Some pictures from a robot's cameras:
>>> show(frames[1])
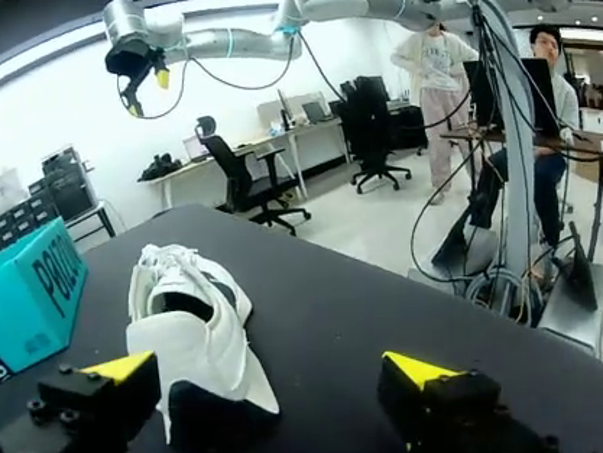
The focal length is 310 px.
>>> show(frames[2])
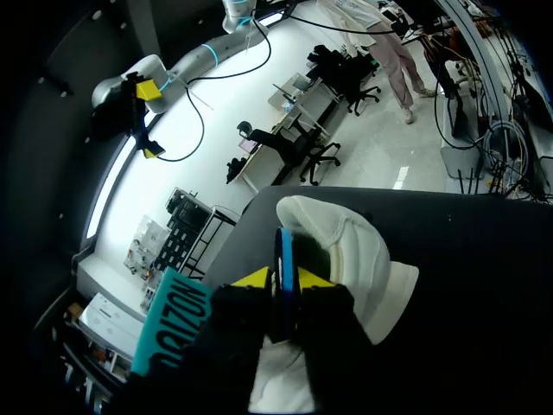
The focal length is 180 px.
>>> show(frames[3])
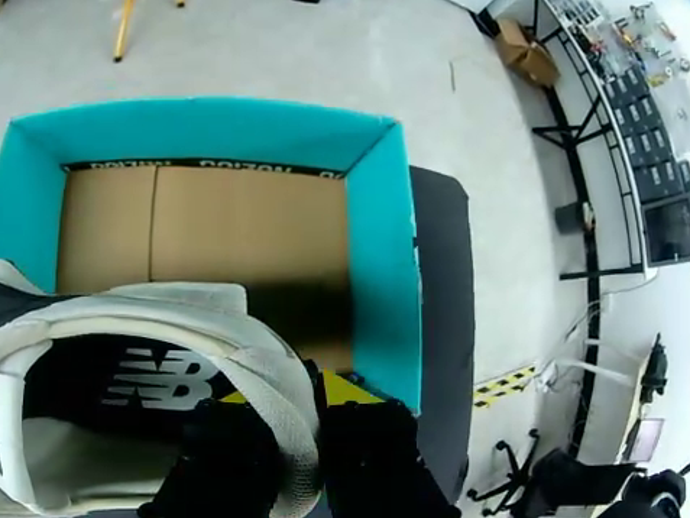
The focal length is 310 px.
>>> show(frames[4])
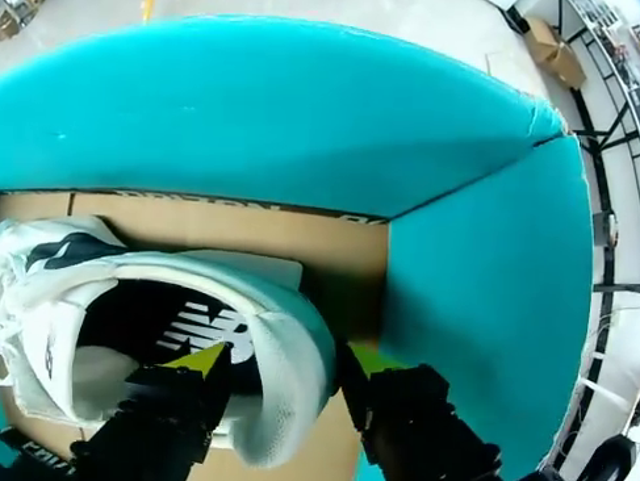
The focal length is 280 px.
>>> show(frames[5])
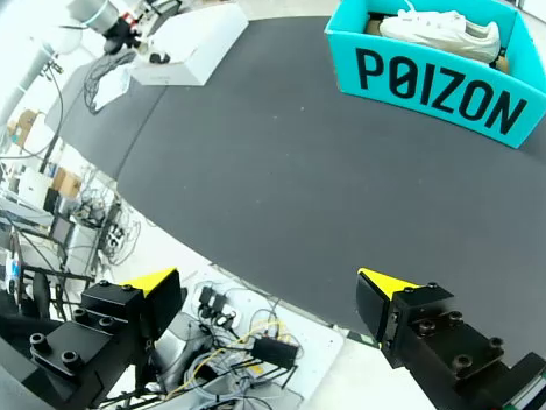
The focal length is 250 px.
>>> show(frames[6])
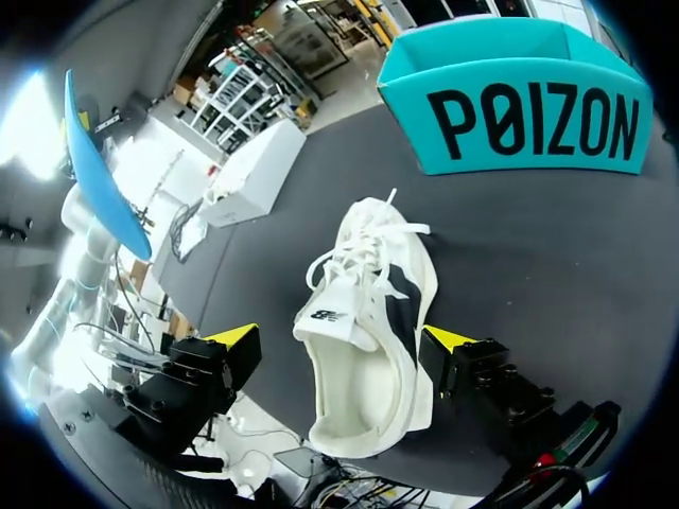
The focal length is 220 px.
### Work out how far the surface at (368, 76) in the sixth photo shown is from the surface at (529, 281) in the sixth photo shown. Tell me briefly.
Roughly 367.4 centimeters in a straight line.

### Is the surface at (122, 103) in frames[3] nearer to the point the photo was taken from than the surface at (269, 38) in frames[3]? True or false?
True

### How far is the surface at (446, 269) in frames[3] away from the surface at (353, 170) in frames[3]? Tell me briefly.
Estimated: 21.6 centimeters.

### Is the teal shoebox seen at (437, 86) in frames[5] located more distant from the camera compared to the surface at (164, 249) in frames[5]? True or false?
False

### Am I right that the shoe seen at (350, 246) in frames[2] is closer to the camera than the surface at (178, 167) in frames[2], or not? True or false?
True

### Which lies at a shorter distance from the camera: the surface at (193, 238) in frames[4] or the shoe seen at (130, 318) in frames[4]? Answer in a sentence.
The shoe seen at (130, 318) in frames[4] is the nearer one.

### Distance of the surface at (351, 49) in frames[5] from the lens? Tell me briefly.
I'd say 33.1 centimeters.

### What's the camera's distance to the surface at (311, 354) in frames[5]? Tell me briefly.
91.1 centimeters.

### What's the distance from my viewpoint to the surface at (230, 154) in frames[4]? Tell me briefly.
Somewhere near 9.7 centimeters.

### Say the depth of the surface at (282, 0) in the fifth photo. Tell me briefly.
Roughly 190.2 centimeters.

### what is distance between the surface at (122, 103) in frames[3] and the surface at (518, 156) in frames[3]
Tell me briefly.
Just about 223.5 centimeters.

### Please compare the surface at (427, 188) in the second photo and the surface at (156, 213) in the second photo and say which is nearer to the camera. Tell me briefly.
The surface at (427, 188) in the second photo, I think.

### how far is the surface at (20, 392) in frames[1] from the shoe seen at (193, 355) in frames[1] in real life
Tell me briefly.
They're about 36.0 centimeters apart.

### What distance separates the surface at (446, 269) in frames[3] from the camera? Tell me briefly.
I'd estimate 47.1 centimeters.

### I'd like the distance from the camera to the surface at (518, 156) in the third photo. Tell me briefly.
Roughly 181.6 centimeters from the viewpoint.

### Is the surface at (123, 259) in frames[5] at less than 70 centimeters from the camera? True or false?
False

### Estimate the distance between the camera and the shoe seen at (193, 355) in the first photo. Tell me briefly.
15.8 centimeters.

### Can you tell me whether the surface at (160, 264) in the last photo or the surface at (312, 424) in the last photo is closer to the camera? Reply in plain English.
The surface at (312, 424) in the last photo, by the look of it.

